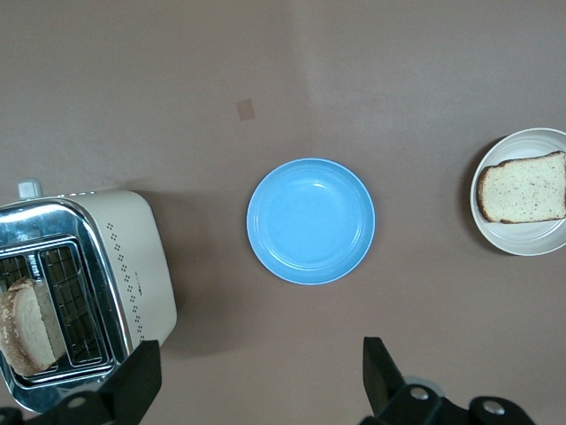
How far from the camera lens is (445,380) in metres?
0.590

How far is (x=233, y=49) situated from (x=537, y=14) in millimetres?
464

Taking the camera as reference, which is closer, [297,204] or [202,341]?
[297,204]

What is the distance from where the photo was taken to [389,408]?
9.8cm

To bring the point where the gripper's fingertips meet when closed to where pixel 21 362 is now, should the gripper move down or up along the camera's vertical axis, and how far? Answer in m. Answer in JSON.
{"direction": "down", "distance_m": 0.086}

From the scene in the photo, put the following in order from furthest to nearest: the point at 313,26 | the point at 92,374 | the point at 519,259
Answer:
1. the point at 519,259
2. the point at 313,26
3. the point at 92,374

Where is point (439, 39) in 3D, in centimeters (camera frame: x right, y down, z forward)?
(23.5, -27.1, 52.1)

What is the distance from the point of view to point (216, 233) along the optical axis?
1.826ft

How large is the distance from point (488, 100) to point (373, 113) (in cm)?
18.2

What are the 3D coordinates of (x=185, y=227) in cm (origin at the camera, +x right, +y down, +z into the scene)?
(-16.3, 1.8, 55.5)

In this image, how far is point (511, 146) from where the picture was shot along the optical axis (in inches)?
20.97

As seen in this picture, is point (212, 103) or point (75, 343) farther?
point (212, 103)

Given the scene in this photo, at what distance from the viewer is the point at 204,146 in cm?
53.9

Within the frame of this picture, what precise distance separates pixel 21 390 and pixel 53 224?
201mm

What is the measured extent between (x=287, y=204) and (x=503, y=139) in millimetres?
345

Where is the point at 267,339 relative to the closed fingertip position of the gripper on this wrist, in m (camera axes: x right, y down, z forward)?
(-0.021, 0.147, 0.416)

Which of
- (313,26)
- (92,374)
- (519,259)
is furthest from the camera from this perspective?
(519,259)

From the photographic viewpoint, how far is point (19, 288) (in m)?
0.360

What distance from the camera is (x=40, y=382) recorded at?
1.280 feet

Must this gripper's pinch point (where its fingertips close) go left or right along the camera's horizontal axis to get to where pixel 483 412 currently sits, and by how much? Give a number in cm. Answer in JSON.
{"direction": "right", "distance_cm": 6.5}

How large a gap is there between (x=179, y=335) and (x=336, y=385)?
28.3 cm

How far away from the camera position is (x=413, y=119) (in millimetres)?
535

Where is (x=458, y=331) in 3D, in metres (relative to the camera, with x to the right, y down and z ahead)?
(0.294, 0.196, 0.579)

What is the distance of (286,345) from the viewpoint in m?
0.581

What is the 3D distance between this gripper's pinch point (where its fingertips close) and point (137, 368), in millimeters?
59

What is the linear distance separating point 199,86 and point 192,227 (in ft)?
0.724

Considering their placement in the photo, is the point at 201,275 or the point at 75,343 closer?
the point at 75,343
